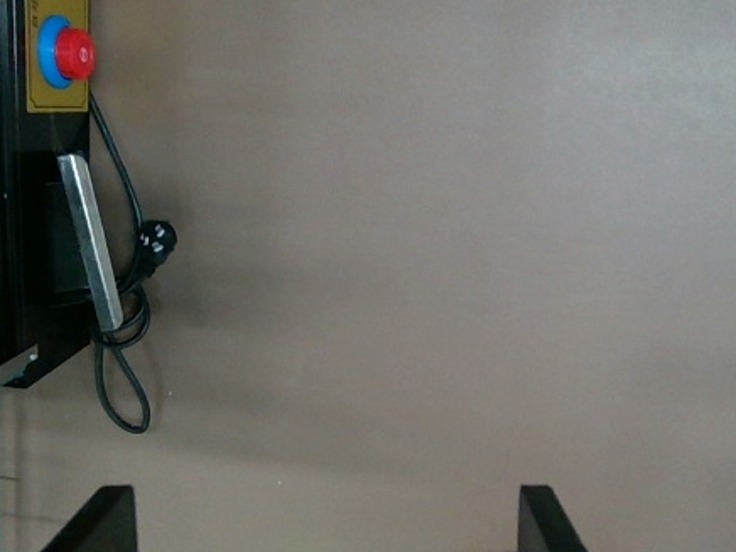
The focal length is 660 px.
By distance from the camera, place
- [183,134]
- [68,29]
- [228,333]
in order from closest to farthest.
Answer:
[68,29]
[183,134]
[228,333]

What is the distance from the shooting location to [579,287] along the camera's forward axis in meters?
0.598

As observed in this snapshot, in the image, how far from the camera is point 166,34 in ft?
1.911

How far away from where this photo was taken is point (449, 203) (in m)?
0.593

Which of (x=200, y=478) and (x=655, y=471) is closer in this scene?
(x=655, y=471)

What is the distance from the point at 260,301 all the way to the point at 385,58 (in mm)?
254

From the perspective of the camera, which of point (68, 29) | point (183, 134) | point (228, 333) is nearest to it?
point (68, 29)

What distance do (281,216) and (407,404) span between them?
0.219 m

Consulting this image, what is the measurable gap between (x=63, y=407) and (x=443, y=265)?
1.379 ft

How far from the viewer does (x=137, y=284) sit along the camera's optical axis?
2.059ft

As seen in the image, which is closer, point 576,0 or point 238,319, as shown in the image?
point 576,0

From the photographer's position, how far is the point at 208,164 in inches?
23.91

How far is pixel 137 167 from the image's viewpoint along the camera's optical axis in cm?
61.6

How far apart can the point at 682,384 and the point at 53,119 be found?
606mm

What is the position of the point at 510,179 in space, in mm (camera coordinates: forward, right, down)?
(582, 129, -87)

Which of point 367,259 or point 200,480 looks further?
point 200,480

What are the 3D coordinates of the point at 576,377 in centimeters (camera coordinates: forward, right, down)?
(61.9, 19.9, 9.7)

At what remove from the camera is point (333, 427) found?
2.160 ft

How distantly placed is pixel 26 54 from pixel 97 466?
42.2 cm

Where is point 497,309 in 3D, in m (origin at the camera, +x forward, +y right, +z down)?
(0.612, 0.122, 0.031)

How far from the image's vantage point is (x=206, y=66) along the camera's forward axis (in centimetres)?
58.6

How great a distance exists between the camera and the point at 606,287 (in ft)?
1.953

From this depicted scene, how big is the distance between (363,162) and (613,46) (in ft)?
0.783
